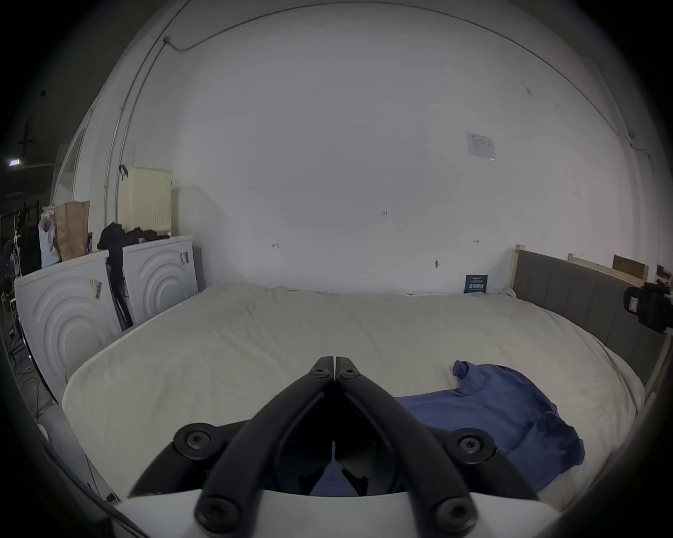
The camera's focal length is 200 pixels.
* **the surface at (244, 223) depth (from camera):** 46.5 in.
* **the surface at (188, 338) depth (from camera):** 21.7 in.
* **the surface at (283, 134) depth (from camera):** 40.7 in.
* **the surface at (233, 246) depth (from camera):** 48.1 in.
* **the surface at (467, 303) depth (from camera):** 35.6 in.
